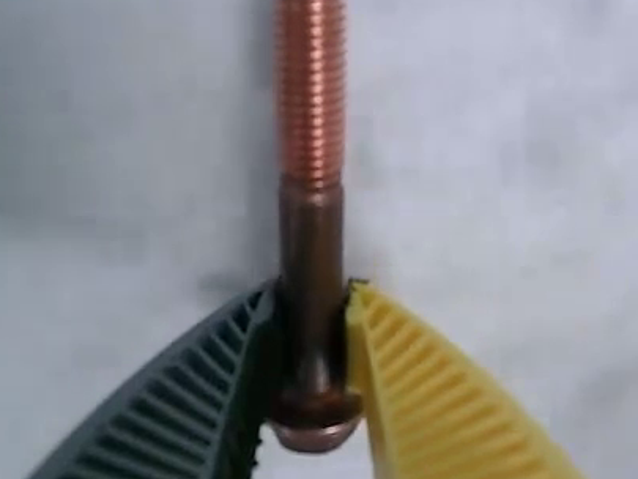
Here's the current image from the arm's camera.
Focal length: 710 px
the spot at (147, 366) further than 300 mm from cam
[1] Yes [2] No
Answer: 2
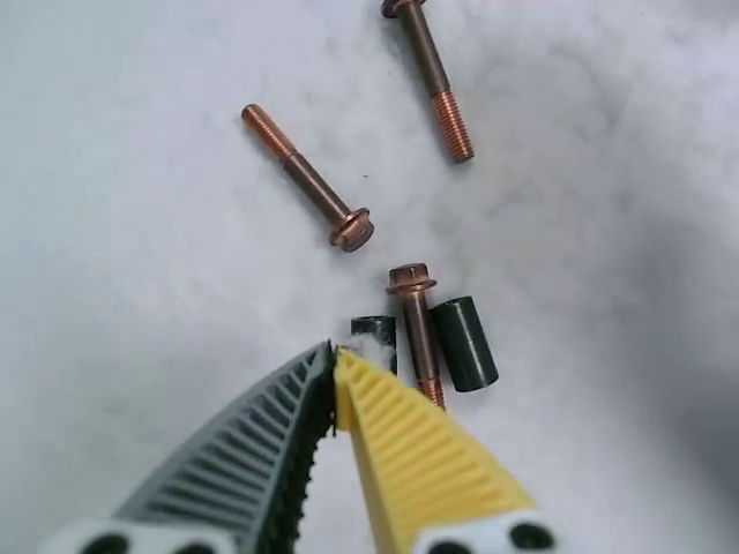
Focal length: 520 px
the black sleeve at pixel (377, 334) further than 300 mm from cam
[1] Yes [2] No
Answer: 2
